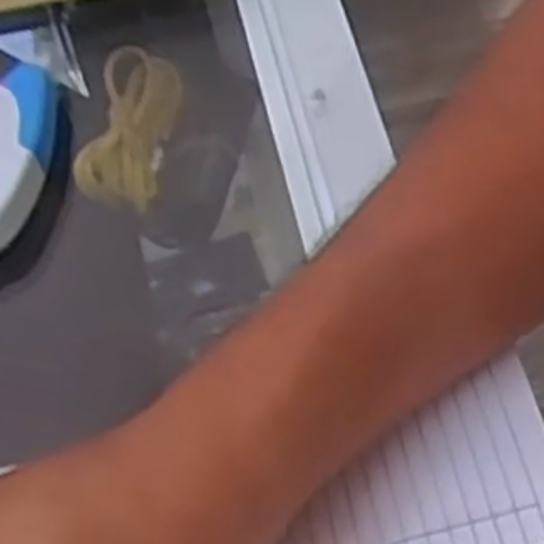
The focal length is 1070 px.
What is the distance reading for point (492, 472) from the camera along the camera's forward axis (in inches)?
11.26

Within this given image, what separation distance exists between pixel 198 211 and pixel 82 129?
0.429 ft

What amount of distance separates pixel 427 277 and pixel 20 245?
17.4 cm

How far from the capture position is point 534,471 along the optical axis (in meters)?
0.284

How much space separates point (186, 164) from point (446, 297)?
0.411m

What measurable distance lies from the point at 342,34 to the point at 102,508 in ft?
0.775

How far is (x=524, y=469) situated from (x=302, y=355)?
74mm

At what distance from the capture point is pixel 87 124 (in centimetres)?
74.8

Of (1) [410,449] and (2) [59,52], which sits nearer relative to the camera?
(1) [410,449]

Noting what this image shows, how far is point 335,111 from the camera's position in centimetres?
39.0

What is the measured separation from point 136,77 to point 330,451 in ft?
1.588

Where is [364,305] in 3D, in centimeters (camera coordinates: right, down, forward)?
(2.3, 0.8, 26.8)

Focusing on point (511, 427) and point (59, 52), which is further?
point (59, 52)

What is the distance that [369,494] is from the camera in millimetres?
290

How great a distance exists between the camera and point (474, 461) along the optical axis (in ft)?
0.950

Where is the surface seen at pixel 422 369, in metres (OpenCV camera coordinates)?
(0.040, 0.026, 0.285)

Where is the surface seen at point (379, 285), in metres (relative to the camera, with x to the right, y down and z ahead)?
(0.027, 0.003, 0.271)

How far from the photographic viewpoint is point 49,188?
393 millimetres

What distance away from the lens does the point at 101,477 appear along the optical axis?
0.789ft

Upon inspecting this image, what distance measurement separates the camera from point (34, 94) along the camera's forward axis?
404mm
